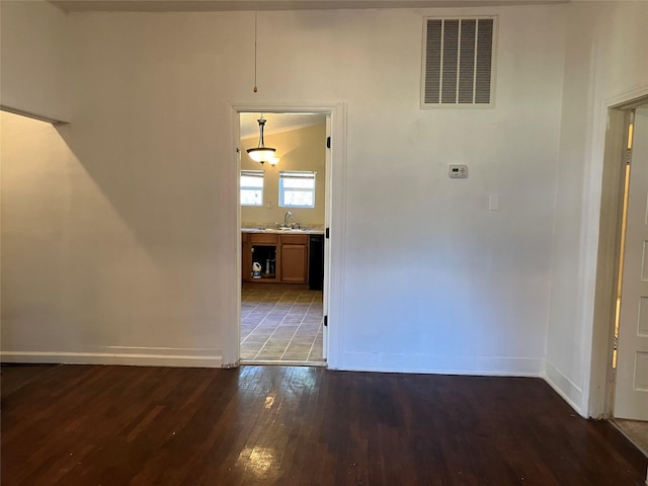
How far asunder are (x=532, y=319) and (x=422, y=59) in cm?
219

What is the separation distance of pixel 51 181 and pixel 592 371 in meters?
4.23

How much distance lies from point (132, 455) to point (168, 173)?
2.08m

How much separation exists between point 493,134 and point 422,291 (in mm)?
1328

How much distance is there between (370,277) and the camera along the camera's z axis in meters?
3.53

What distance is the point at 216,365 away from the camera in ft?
11.9

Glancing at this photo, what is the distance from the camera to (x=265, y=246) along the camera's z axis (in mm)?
7184

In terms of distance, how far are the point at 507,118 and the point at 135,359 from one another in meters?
3.55

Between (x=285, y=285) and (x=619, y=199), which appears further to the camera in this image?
(x=285, y=285)

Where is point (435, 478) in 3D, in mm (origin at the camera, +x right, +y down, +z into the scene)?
(562, 1183, 2213)

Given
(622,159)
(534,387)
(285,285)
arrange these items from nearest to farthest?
(622,159)
(534,387)
(285,285)

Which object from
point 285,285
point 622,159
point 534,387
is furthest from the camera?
point 285,285

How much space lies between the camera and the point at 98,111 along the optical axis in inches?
139

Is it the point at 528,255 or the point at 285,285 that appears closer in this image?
the point at 528,255

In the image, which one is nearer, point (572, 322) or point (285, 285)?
point (572, 322)

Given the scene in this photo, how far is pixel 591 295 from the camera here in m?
2.83

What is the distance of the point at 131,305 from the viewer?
366 centimetres

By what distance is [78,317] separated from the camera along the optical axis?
12.1 ft

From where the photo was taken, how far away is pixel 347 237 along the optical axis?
138 inches

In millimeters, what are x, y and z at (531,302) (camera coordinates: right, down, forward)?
(1626, 465, 3459)

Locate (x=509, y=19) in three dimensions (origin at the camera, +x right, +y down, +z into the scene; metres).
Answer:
(1.39, -1.67, 3.29)

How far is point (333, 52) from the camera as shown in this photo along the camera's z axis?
3396 mm

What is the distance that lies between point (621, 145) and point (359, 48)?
1.91 metres
